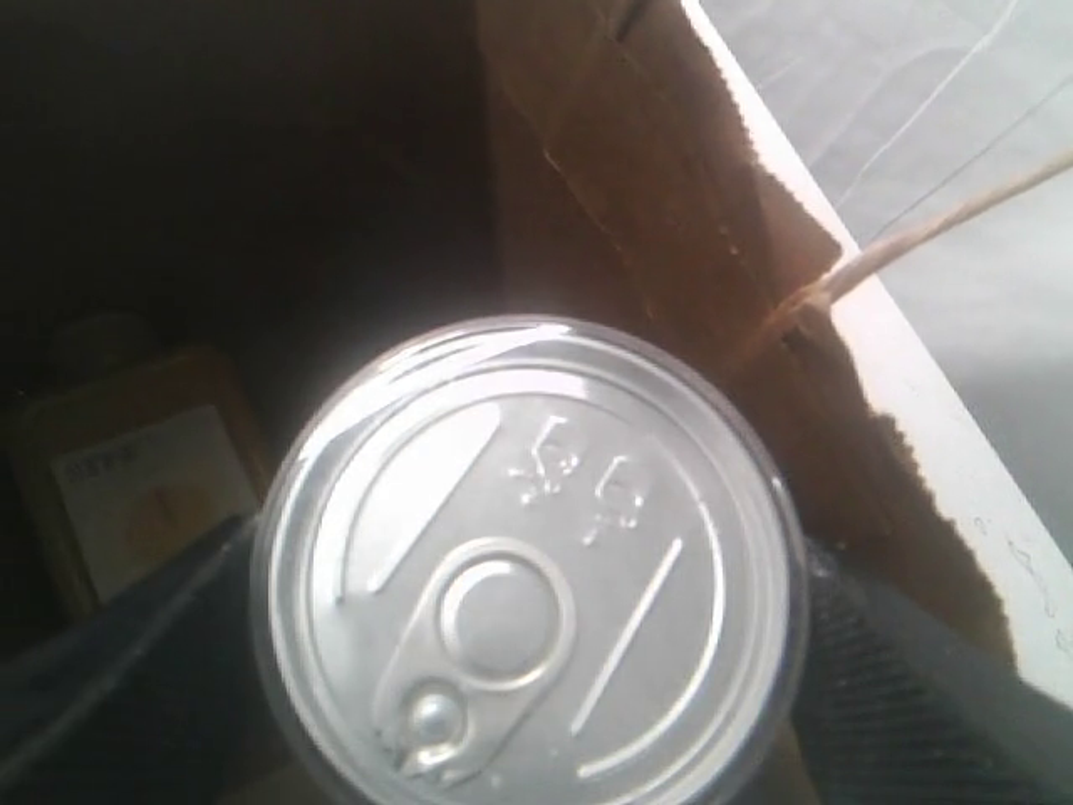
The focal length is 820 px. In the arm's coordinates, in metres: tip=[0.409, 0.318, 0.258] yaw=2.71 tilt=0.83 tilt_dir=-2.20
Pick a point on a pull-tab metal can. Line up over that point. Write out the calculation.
Pull-tab metal can: pixel (528, 572)
Going straight down, the gripper lands at: (531, 586)
Offset right in the picture ≈ -0.008 m
Offset up in the picture ≈ -0.006 m
Picture right, in the arm's axes = (cos(yaw), sin(yaw)) = (cos(2.71), sin(2.71)) = (-0.908, 0.418)
Picture up, in the arm's axes = (-sin(yaw), cos(yaw)) = (-0.418, -0.908)
Move = offset right · picture right + offset up · picture up = -0.008 · (-0.908, 0.418) + (-0.006) · (-0.418, -0.908) = (0.010, 0.002) m
Goal = tip + move = (0.409, 0.318) + (0.010, 0.002) = (0.419, 0.320) m
Distance to move = √(0.010² + 0.002²) = 0.010 m
Lined up already (within 0.02 m)? 0.010 < 0.02, so yes
